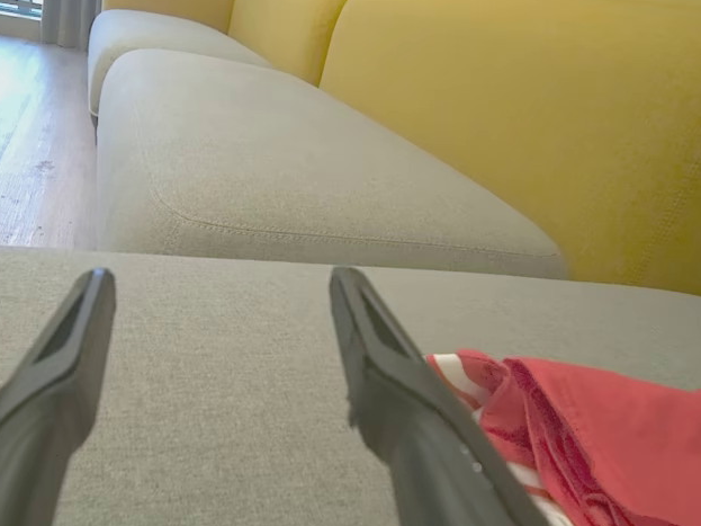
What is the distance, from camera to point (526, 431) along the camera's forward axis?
0.249 m

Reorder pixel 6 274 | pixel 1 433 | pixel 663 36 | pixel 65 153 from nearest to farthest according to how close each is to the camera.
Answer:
pixel 1 433 → pixel 6 274 → pixel 663 36 → pixel 65 153

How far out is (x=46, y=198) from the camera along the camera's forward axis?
1.178 m

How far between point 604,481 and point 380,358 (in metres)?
0.164

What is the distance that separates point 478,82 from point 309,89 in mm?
426

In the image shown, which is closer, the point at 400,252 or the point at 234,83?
the point at 400,252

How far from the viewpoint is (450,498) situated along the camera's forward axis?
0.232 feet

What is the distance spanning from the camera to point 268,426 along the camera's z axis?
0.236 metres

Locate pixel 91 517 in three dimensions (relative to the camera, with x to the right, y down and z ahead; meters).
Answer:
(-0.084, 0.085, 0.171)

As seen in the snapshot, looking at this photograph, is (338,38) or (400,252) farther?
(338,38)

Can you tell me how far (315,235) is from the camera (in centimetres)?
59.2

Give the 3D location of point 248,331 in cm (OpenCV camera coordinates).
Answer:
(-5.5, 3.8, 29.8)

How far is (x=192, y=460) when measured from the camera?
206 mm

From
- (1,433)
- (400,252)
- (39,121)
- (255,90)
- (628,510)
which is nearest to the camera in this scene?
(1,433)

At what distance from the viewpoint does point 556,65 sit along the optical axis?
88.3 centimetres

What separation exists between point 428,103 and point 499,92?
0.635 feet

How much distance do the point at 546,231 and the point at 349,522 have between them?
723mm

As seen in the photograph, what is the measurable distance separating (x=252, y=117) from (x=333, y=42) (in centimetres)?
82.6

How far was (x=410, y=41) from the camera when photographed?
4.016 ft

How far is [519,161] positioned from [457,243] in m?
0.307

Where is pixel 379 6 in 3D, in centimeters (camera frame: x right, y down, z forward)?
(7.0, -62.2, 135.6)

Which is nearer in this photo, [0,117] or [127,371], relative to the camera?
[127,371]

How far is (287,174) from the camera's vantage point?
0.653m
